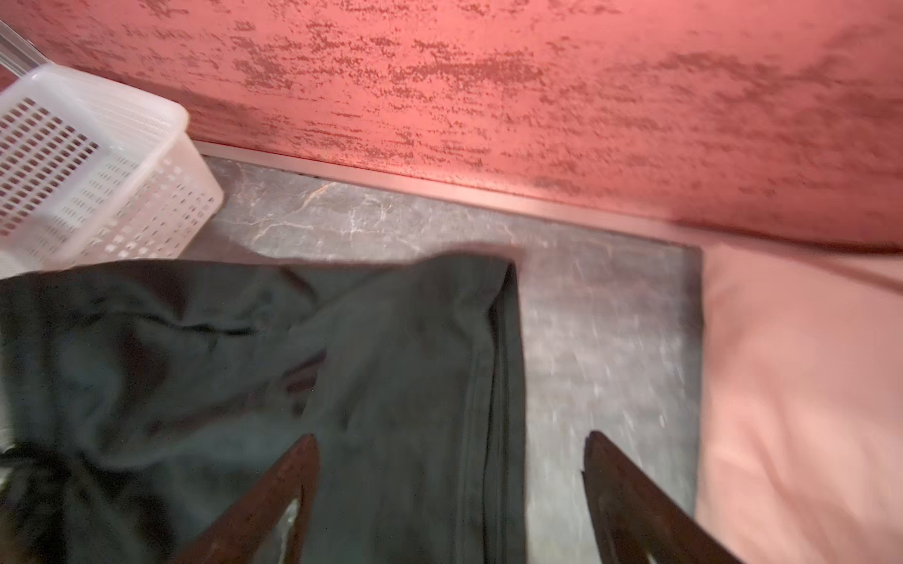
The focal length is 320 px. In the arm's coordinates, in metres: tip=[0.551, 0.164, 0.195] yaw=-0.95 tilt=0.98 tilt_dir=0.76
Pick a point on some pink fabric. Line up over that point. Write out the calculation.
Pink fabric: pixel (801, 453)
Where the gripper would land: (486, 456)
Offset right in the picture ≈ 0.186 m
Offset up in the picture ≈ 0.001 m
Picture right, in the arm's axes = (cos(yaw), sin(yaw)) = (cos(-0.95), sin(-0.95)) = (0.582, -0.813)
Picture up, in the arm's axes = (-sin(yaw), cos(yaw)) = (0.813, 0.582)
Move = offset right × picture right + offset up × picture up = 0.186 × (0.582, -0.813) + 0.001 × (0.813, 0.582) = (0.109, -0.151) m
Goal = tip + move = (0.551, 0.164) + (0.109, -0.151) = (0.660, 0.013) m
Length of the move = √(0.109² + (-0.151)²) = 0.186 m
Lined up already (within 0.02 m)? 0.186 ≥ 0.02, so no
